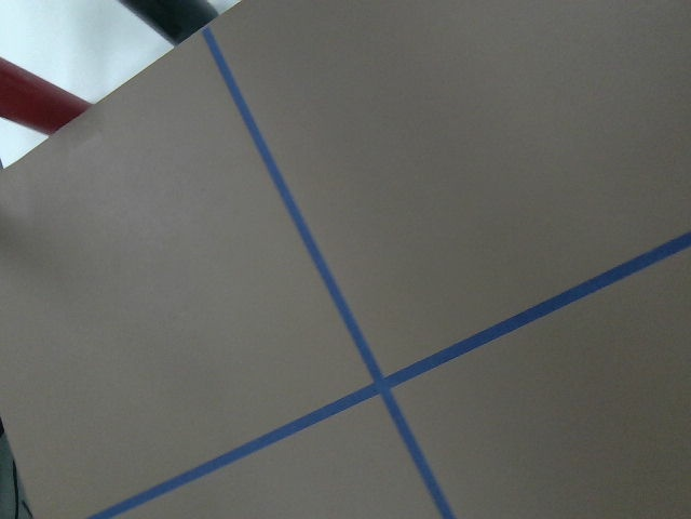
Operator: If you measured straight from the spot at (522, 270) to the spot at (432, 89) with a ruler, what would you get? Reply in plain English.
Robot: My estimate is 17 centimetres.
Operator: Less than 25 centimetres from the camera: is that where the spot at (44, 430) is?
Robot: No
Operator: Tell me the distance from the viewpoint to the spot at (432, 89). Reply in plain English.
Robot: Close to 44 centimetres.
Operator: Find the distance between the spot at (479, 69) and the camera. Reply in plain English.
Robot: Somewhere near 43 centimetres.
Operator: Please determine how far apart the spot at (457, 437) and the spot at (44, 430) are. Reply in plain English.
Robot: My estimate is 41 centimetres.
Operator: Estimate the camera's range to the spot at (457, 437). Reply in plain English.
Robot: The depth is 40 centimetres.
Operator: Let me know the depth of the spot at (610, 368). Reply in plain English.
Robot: 37 centimetres from the camera.
